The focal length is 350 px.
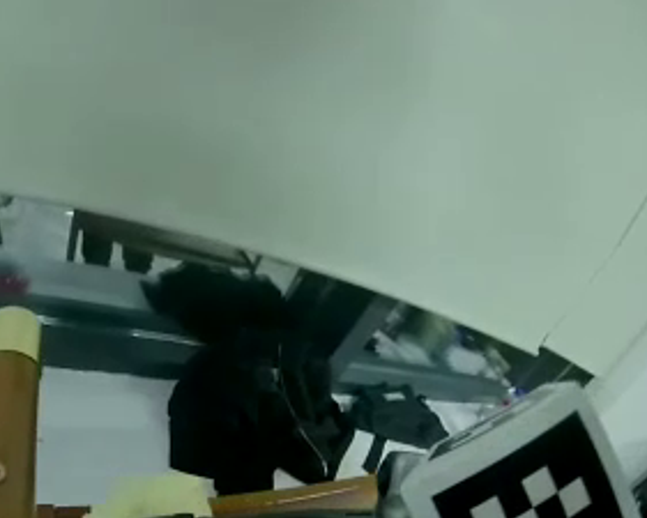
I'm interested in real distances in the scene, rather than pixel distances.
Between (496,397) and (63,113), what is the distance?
1.937 meters

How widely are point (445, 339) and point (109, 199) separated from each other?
1.620 metres

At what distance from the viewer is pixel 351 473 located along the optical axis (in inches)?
28.84

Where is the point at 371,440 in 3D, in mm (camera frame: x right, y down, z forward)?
(153, 466, 876)

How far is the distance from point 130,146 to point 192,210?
0.354ft

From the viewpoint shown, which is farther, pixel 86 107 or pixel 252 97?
pixel 252 97

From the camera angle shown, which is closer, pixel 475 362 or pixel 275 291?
pixel 275 291

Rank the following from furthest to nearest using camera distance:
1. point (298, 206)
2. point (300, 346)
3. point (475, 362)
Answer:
point (475, 362) → point (300, 346) → point (298, 206)

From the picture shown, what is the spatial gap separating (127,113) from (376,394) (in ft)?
2.962

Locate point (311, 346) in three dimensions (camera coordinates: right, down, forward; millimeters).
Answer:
(-20, 187, 759)

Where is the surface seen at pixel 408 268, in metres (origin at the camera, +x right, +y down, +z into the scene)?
(0.151, 0.014, 0.659)

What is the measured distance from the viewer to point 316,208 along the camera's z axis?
1.664ft

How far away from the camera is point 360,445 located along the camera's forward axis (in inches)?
32.74

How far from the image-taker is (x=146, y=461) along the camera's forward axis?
0.452 m

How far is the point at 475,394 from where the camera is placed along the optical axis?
1.536 m

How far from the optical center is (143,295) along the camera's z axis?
0.853 meters

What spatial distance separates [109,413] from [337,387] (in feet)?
2.085

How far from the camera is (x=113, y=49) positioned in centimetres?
30.1

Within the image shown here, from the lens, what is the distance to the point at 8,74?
25.0cm

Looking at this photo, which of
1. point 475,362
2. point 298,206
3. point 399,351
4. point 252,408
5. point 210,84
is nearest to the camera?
point 210,84

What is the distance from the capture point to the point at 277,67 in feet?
1.307

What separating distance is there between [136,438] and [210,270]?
0.483 meters

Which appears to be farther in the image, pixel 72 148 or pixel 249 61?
pixel 249 61
